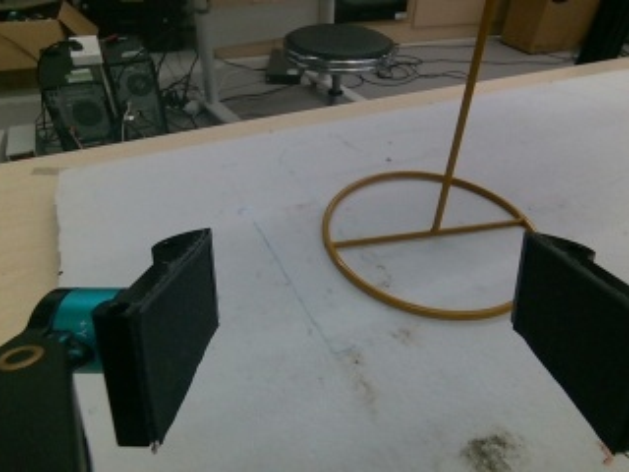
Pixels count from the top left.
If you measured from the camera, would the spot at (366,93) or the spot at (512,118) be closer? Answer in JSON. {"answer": "spot at (512,118)"}
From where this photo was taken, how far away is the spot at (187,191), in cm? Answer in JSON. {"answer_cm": 35.1}
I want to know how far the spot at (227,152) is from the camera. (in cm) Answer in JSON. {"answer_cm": 40.2}
